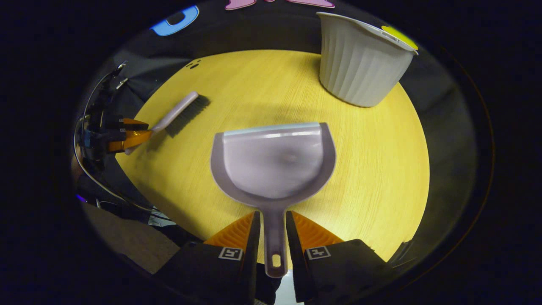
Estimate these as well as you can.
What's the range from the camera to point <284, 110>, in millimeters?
271 mm

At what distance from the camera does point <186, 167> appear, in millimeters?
248 mm

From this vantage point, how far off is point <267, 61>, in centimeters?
37.7 cm

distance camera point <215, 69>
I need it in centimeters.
40.6 cm

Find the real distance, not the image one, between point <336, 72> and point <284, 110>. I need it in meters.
0.147 m

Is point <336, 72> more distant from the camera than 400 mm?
no

